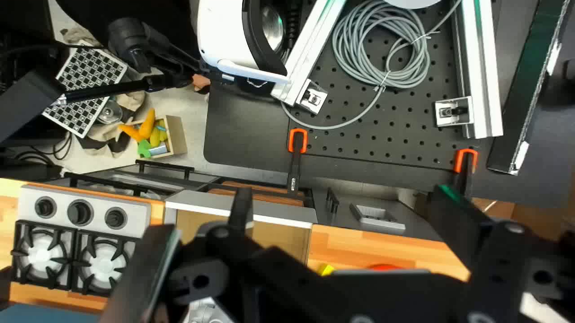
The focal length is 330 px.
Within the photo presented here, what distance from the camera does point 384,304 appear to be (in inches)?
3.29

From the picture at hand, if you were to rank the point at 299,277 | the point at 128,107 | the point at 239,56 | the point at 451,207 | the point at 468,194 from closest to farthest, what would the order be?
the point at 299,277 < the point at 451,207 < the point at 239,56 < the point at 468,194 < the point at 128,107

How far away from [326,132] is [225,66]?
19.4cm

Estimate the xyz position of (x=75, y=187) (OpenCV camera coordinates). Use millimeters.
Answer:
(-506, 60, 787)

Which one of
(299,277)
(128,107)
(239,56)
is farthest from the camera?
(128,107)

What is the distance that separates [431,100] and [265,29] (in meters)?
0.281

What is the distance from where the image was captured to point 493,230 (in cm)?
11.6

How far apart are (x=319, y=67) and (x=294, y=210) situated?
40.2cm

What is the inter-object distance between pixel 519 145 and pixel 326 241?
1.287 ft

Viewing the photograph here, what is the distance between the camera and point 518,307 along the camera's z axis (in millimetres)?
73

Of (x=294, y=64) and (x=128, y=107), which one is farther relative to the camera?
(x=128, y=107)

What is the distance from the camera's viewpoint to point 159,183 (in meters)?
0.971

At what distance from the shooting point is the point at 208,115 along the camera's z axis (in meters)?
0.559

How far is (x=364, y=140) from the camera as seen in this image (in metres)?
0.531

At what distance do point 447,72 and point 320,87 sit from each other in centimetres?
19.9

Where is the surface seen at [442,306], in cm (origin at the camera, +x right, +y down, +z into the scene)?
(3.9, 3.6, 8.3)

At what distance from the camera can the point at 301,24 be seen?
1.696 ft

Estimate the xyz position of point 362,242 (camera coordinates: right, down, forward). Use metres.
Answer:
(0.159, 0.170, 0.701)

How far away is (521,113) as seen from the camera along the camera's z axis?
0.493 metres

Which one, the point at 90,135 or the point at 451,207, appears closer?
the point at 451,207

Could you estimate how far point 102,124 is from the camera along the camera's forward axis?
4.028 ft

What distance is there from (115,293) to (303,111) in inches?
18.65

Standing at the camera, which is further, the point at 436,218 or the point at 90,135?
the point at 90,135
